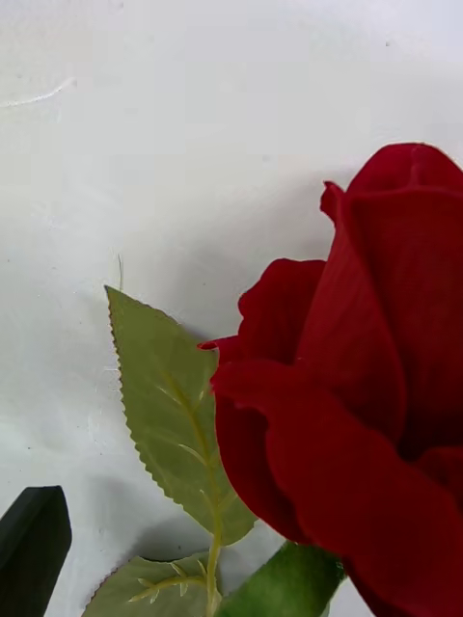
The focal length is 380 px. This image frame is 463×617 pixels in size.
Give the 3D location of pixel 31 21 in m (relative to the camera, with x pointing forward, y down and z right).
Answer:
(0.096, -0.074, -0.050)

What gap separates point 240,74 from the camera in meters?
0.10

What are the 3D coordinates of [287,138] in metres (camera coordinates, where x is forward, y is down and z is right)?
(0.097, -0.044, 0.016)

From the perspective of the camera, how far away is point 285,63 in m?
0.09

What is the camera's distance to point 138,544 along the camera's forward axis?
0.405ft

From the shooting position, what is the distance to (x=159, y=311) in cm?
10.8

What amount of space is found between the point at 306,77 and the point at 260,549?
13.8 centimetres

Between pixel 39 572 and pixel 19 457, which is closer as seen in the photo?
pixel 39 572

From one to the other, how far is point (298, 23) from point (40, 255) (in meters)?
0.09

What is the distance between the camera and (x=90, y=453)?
118 millimetres

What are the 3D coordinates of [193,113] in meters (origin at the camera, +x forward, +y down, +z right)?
(0.097, -0.051, -0.009)

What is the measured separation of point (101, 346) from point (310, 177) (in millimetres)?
75

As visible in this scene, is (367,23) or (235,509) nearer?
(367,23)

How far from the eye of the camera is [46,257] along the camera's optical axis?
0.11m

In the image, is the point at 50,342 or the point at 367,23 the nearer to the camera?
the point at 367,23

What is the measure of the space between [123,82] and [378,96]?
6.5cm

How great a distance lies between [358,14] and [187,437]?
11.9 cm

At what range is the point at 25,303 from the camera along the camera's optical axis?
0.364 ft

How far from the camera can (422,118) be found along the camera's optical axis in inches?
3.68

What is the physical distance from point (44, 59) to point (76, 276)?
5.7 centimetres

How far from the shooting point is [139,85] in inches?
3.83
